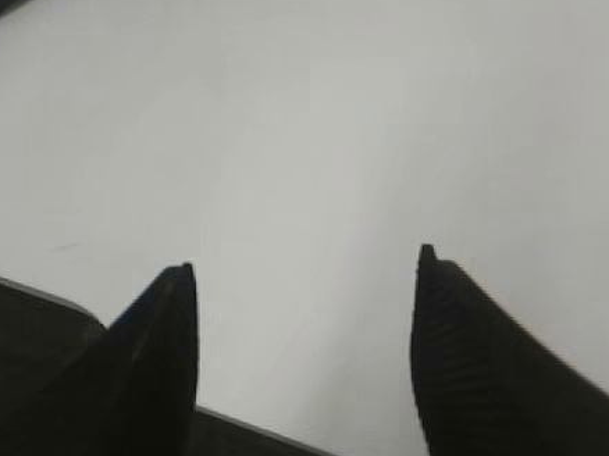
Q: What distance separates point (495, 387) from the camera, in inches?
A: 3.3
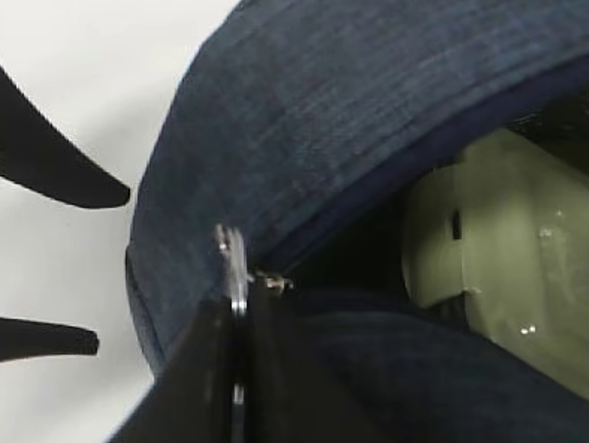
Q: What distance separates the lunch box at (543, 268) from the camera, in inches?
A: 8.9
